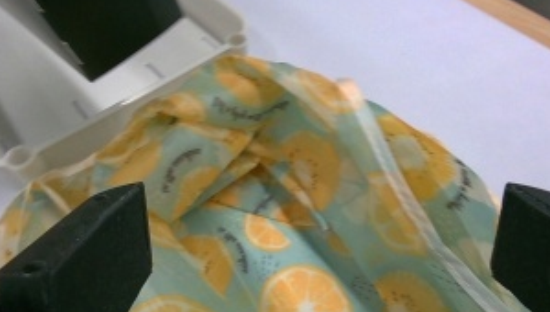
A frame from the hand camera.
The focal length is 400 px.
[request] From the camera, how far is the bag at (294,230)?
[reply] 24.8 cm or so.
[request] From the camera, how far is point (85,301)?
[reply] 6.5 cm or so.
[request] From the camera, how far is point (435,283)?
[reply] 18.7 cm or so.
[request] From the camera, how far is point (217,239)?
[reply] 24.2 cm or so.
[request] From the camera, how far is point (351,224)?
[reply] 21.1 cm or so.
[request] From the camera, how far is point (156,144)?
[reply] 20.3 cm or so.
